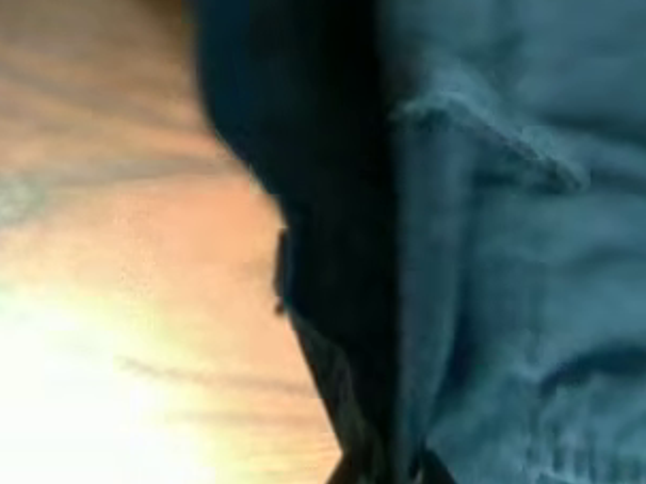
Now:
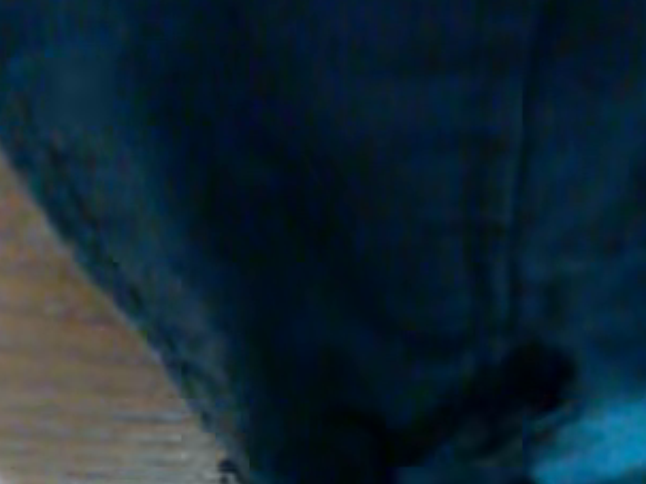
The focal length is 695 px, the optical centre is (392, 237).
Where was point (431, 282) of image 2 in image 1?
out of view
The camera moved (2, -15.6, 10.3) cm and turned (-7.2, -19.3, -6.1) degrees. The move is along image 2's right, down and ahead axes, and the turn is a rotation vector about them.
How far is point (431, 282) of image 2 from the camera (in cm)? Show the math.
Match in image 1: out of view, so can't triangulate
Depth ≈ 8.7 cm
